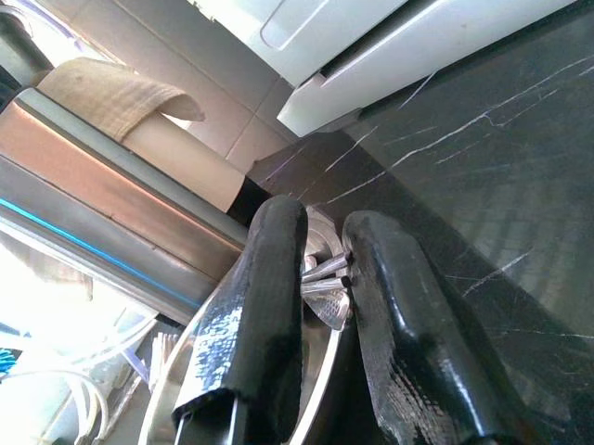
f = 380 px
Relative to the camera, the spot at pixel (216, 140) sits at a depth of 52 cm.
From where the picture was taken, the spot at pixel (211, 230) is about 31 cm away.
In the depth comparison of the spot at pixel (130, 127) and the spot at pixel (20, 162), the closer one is the spot at pixel (20, 162).
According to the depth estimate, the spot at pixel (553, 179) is 14 cm from the camera.
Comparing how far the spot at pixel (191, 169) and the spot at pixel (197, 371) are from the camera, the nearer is the spot at pixel (197, 371).
